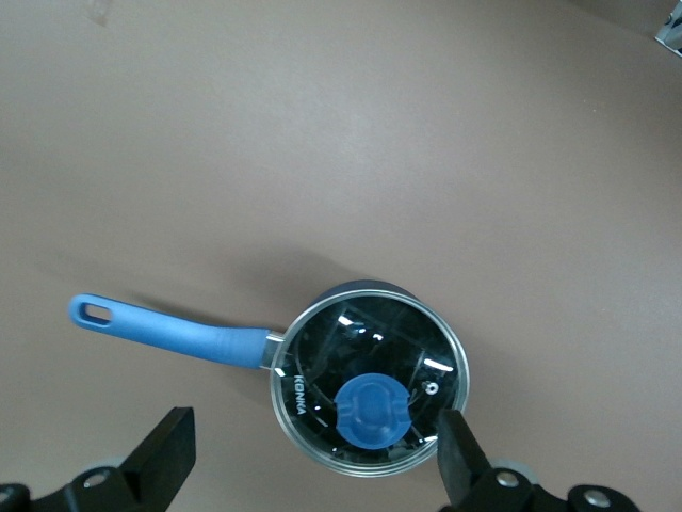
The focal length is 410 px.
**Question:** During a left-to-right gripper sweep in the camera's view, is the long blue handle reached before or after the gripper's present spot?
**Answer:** before

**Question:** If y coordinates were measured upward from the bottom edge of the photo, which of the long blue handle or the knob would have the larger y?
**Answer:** the long blue handle

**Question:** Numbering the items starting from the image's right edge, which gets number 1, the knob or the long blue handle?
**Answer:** the knob

